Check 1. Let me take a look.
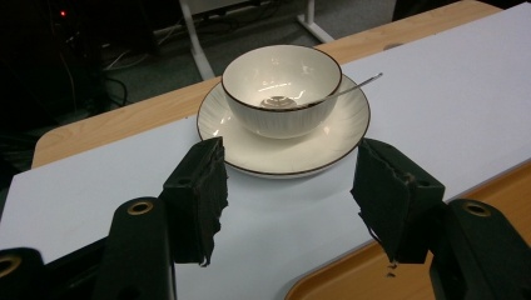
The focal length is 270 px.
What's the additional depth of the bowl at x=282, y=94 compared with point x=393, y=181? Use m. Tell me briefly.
0.230 m behind.
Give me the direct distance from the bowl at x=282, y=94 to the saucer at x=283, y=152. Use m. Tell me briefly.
0.071 m or so.
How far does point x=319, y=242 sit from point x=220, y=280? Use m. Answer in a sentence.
The distance is about 0.083 m.
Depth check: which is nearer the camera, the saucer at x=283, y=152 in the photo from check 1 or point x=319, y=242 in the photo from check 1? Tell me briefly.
Should be point x=319, y=242 in the photo from check 1.
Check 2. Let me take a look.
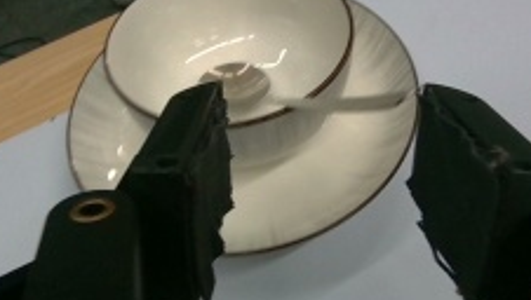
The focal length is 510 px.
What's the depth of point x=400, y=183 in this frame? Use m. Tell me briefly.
Somewhere near 0.256 m.
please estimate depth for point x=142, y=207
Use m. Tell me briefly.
0.078 m from the camera.
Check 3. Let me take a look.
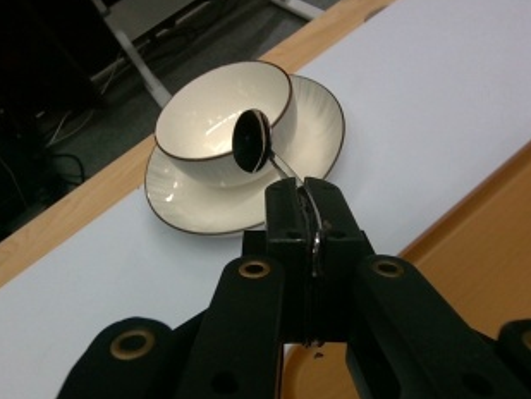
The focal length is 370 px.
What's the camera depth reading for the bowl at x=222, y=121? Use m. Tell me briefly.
Somewhere near 0.335 m.
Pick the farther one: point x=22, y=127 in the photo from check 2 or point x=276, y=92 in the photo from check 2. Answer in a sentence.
It would be point x=22, y=127 in the photo from check 2.
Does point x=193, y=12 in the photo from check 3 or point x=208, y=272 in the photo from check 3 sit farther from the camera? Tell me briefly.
Looks like point x=193, y=12 in the photo from check 3.
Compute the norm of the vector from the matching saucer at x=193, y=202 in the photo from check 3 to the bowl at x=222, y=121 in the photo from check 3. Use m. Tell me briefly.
Roughly 0.077 m in a straight line.
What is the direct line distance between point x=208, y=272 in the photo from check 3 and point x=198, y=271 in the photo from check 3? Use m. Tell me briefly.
Roughly 0.010 m in a straight line.
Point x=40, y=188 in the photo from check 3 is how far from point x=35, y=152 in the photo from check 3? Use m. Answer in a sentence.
It comes to 0.263 m.
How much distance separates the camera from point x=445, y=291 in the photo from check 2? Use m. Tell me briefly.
Maybe 0.225 m.
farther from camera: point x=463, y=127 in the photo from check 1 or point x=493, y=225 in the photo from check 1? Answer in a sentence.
Point x=463, y=127 in the photo from check 1 is deeper.
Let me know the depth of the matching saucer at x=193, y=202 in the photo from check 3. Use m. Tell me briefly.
0.328 m from the camera.
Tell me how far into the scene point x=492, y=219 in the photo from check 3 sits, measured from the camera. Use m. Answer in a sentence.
The camera is 0.239 m from point x=492, y=219 in the photo from check 3.
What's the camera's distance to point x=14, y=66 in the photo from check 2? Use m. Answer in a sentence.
The camera is 0.374 m from point x=14, y=66 in the photo from check 2.
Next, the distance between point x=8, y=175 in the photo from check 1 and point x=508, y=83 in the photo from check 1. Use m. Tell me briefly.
~1.586 m
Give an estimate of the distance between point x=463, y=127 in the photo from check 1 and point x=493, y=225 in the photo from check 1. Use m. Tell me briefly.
Roughly 0.281 m.
